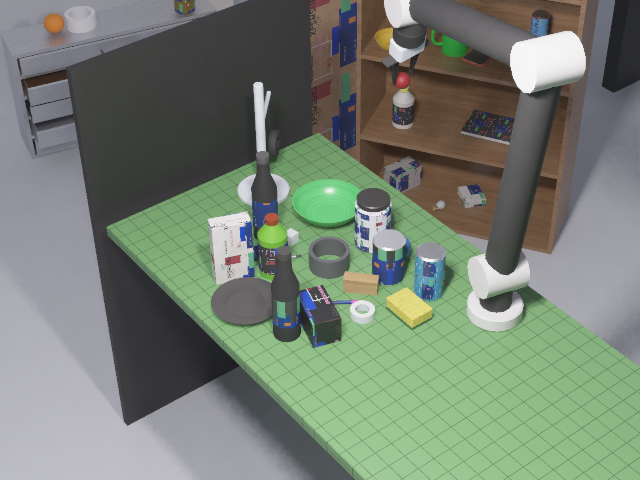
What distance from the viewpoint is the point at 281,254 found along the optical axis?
2.510m

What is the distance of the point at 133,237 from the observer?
9.594 ft

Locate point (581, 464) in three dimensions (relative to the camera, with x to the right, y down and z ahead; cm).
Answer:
(50.3, 43.2, 237.3)

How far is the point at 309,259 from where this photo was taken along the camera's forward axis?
2.809m

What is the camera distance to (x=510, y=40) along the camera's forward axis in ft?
7.417

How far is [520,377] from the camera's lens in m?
2.555

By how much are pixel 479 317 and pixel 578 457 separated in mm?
399

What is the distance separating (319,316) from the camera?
8.542 ft

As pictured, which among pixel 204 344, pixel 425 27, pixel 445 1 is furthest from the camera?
pixel 204 344

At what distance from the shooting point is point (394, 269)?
9.013 ft

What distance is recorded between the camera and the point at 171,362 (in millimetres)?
3424

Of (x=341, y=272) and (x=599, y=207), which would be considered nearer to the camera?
(x=341, y=272)

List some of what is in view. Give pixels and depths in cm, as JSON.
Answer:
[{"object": "bottle", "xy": [269, 244], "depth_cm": 273.4}]

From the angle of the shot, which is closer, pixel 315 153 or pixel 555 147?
pixel 315 153

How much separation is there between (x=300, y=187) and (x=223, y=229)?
1.171 feet

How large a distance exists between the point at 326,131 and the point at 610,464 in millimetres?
2076

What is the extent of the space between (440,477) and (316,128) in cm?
201.5

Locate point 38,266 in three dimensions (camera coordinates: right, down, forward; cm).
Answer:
(-90.8, 8.6, 398.1)
